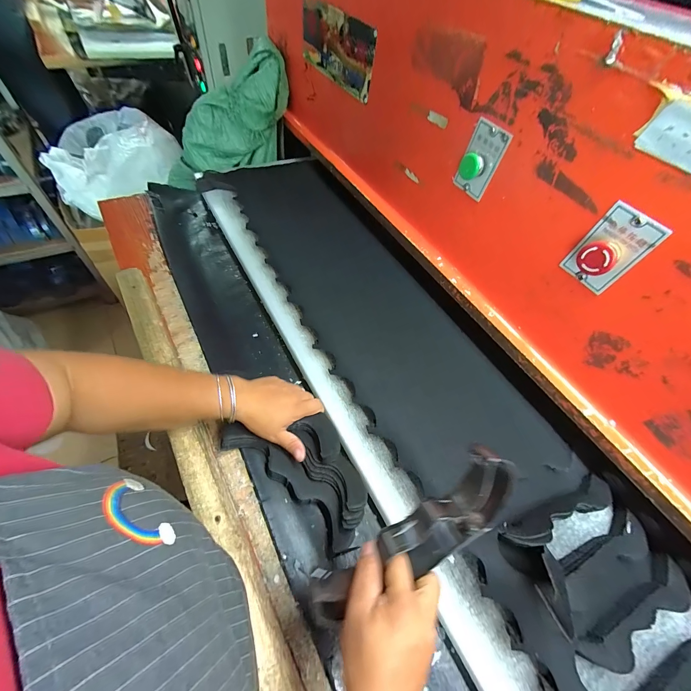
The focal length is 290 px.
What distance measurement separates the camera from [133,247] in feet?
2.028

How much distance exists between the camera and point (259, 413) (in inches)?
16.22

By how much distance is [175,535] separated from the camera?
0.226m

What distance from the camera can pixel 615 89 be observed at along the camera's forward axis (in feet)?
0.948

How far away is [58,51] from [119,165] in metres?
0.380

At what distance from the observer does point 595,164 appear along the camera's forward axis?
32.1 centimetres

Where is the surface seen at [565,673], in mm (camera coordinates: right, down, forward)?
(237, 354, 317)

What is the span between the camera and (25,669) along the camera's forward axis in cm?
12.5

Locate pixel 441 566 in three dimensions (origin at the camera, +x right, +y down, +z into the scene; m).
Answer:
(0.123, 0.283, 0.376)

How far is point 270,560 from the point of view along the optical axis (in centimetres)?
37.0

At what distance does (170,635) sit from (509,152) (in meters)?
0.580

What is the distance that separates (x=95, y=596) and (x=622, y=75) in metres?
0.578

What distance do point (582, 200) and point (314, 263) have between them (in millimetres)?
502

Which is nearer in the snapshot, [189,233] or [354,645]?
[354,645]

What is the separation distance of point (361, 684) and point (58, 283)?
187.0cm

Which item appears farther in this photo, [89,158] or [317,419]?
[89,158]

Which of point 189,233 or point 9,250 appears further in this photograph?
point 9,250

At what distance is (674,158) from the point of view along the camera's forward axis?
272 mm

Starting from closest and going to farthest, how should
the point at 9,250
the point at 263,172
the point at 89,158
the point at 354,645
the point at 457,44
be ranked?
1. the point at 354,645
2. the point at 457,44
3. the point at 263,172
4. the point at 89,158
5. the point at 9,250

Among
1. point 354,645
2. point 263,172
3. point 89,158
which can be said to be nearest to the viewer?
point 354,645

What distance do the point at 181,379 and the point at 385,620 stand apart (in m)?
0.328

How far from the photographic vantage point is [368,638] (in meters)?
0.240

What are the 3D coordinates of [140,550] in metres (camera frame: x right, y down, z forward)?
(-0.138, 0.138, 0.198)
